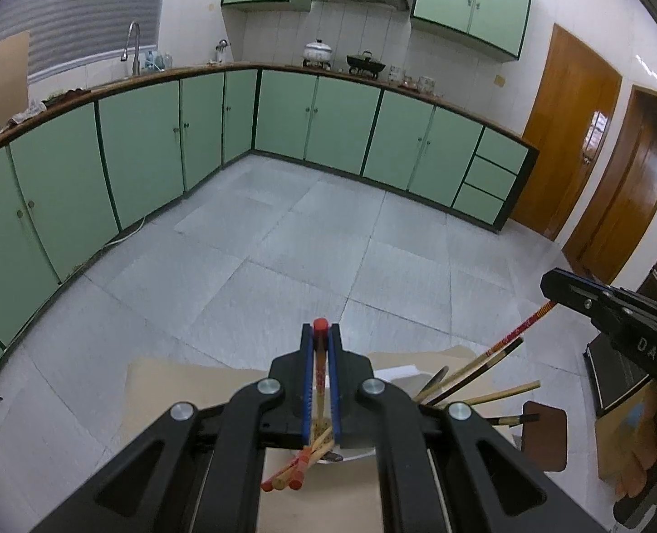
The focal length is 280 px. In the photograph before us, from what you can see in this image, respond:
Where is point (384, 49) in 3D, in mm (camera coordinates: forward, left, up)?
(1763, -483, 1798)

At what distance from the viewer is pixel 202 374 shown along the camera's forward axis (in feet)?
1.10

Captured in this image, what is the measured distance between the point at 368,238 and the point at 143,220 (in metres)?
1.28

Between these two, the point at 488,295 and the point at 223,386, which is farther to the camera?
the point at 488,295

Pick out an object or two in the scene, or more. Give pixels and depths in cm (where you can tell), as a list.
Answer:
- tan cardboard-covered tabletop [173,381]: 31.7 cm
- grey tiled floor [318,241]: 145.0 cm
- brown seat [540,436]
- red-capped chopstick [319,368]
- white dish [397,372]: 26.5 cm

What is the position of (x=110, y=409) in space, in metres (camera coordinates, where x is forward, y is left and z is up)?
(0.612, 0.709, -0.470)

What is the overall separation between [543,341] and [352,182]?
5.645 ft

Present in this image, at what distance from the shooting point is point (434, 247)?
63.86 inches

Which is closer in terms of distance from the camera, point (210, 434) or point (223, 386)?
point (210, 434)

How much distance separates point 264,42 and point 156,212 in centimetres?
190.8

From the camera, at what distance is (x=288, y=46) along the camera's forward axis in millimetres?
1928

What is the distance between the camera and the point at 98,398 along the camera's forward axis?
61.9 centimetres

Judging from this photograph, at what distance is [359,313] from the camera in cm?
114.7

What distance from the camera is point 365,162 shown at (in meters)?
1.98

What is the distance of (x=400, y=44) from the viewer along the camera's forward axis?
169.7 cm

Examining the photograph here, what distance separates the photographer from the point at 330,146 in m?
1.97

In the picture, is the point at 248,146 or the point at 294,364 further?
the point at 248,146

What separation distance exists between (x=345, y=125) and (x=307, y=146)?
0.35 m
